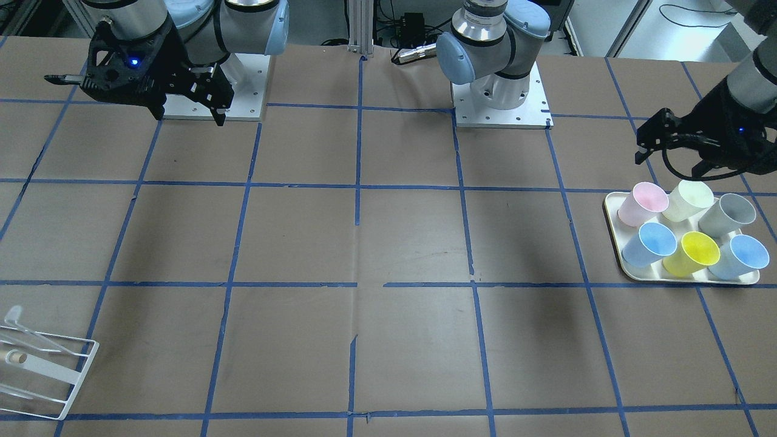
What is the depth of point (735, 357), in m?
0.81
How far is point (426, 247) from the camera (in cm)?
90.0
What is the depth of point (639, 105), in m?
1.15
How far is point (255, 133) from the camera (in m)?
1.03
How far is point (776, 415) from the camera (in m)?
0.77
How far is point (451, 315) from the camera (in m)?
0.83
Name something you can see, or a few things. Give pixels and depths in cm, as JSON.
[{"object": "aluminium frame post", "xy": [360, 12], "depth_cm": 108.9}, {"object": "white wire dish rack", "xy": [22, 360], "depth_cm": 59.7}, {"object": "pink plastic cup", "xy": [646, 198], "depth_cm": 93.6}]
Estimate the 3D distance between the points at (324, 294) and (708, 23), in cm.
306.1
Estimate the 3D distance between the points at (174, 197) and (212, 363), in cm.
38.7
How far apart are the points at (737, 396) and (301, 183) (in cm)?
95.5
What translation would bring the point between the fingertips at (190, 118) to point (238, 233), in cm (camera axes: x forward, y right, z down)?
26.8, -2.6, 17.9
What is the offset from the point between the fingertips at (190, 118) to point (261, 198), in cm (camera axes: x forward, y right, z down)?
31.2, 1.0, 10.3
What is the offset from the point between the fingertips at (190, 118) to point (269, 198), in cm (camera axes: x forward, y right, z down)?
31.5, 2.7, 10.3
